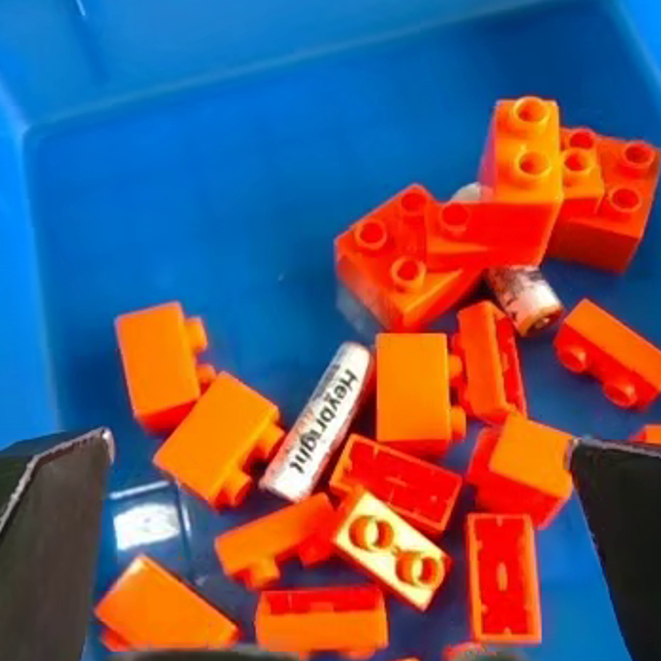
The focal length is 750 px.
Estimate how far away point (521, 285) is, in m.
0.198
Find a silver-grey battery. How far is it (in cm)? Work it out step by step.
Location: (322, 425)
Edges: (280, 496), (367, 349)
Size in pixels = sqrt((367 - 280)^2 + (496 - 349)^2) = 171 px
Real size ≈ 4.5 cm
Depth = focal length * real size / size in pixels = 750 * 4.5 / 171 = 19.7 cm
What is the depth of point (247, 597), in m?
0.183
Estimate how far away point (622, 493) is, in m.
0.088
